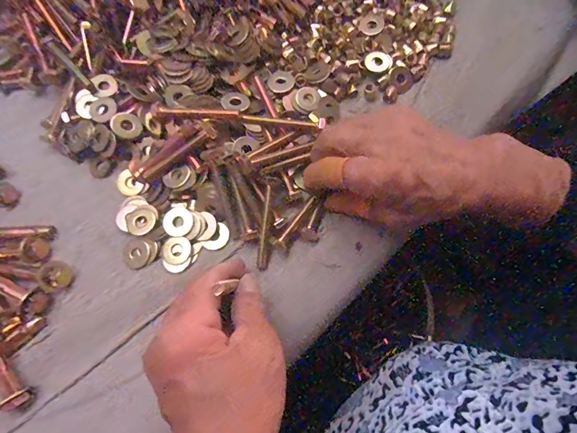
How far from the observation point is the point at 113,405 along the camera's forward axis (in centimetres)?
24.3

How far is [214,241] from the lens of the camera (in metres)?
0.27

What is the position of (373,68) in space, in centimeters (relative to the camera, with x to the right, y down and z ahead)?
(7.1, -12.2, 28.8)

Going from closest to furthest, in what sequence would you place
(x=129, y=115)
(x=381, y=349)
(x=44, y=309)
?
1. (x=44, y=309)
2. (x=129, y=115)
3. (x=381, y=349)

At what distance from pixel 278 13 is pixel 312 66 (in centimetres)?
6.0

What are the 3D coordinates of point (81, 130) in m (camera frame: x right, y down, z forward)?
(-0.160, -0.067, 0.296)

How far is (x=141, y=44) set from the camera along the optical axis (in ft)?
0.94

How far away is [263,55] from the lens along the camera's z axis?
298 millimetres

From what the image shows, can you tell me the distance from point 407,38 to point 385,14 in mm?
30

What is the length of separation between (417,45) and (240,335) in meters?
0.27

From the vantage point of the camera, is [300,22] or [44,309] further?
[300,22]

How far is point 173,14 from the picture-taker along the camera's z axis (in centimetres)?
29.1

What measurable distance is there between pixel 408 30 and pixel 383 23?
23mm

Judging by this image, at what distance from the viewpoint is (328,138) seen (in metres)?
0.23

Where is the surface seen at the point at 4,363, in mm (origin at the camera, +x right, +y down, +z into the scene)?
(-178, 93, 246)

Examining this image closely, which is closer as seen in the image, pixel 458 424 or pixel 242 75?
pixel 458 424

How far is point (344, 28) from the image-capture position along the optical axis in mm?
303

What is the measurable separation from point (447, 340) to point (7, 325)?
337 mm

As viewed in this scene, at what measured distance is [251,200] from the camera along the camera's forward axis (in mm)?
257

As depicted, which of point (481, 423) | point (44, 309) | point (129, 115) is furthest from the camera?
point (129, 115)

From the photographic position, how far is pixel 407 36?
0.955 ft

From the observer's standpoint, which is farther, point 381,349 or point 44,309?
point 381,349

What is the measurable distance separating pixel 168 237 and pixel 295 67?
0.556 feet
